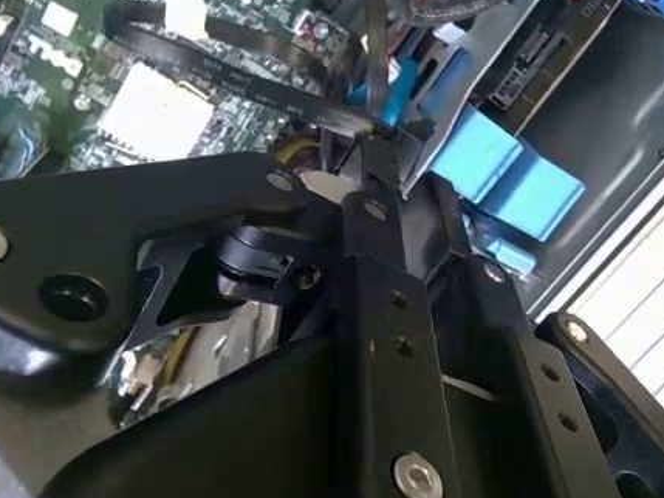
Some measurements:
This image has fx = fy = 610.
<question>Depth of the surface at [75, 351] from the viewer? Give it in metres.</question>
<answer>The surface at [75, 351] sits about 0.066 metres away.</answer>
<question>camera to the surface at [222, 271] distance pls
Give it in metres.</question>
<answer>Close to 0.107 metres.</answer>
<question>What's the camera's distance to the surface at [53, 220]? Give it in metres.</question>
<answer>0.078 metres.</answer>
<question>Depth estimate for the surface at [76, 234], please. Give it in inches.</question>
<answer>It's 3.1 inches away.</answer>
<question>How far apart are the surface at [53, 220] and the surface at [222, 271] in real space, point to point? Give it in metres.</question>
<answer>The distance is about 0.034 metres.</answer>
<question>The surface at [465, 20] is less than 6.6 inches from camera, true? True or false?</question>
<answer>False</answer>
